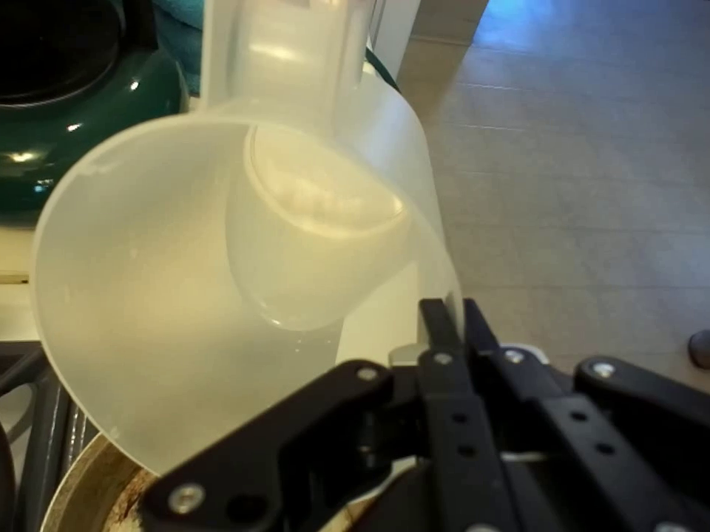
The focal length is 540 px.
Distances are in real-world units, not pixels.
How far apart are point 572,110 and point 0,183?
2231 millimetres

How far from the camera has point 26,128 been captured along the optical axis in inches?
13.20

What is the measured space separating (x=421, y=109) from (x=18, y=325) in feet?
5.936

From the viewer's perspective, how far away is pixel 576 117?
7.116ft

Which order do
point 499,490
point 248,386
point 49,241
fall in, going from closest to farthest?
point 499,490, point 49,241, point 248,386

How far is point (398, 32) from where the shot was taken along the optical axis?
44.73 inches

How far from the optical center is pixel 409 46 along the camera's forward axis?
2200mm

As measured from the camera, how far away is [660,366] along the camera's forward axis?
1.575 metres

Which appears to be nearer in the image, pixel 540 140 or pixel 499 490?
pixel 499 490

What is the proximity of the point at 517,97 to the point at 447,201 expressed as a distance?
0.701 m

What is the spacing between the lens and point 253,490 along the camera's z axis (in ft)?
0.288

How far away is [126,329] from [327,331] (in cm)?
7.9

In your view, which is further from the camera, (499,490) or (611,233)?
(611,233)

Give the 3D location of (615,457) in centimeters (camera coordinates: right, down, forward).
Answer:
(4.2, 3.1, 8.7)

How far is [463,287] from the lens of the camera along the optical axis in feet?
5.227

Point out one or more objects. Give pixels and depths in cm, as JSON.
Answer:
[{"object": "translucent plastic cup", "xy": [171, 295], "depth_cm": 20.9}, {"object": "green kettle", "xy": [53, 162], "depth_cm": 34.6}, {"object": "saucepan", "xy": [97, 483], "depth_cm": 26.8}]

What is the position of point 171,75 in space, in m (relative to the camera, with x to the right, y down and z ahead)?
(-0.140, -0.145, 0.412)

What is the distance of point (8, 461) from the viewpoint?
0.282 m
